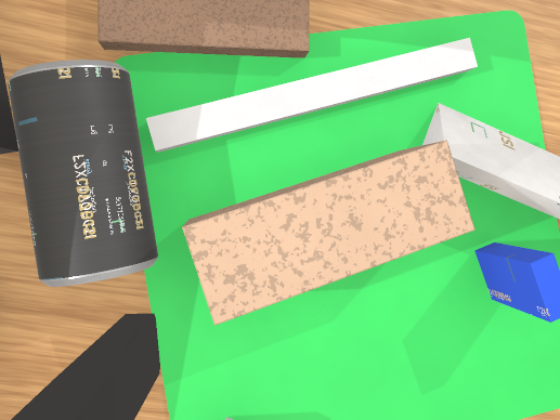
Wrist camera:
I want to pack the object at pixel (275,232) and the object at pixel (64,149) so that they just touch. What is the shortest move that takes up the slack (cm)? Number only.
2.0
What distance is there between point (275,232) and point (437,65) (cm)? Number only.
17.8
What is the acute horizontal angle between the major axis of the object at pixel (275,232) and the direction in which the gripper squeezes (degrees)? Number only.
17
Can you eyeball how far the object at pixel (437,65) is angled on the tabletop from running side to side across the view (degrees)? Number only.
16
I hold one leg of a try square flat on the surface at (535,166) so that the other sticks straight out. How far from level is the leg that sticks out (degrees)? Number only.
39
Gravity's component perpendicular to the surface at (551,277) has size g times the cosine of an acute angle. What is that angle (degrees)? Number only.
0
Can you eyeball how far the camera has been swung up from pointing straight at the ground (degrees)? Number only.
6
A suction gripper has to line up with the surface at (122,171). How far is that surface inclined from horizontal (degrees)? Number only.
47
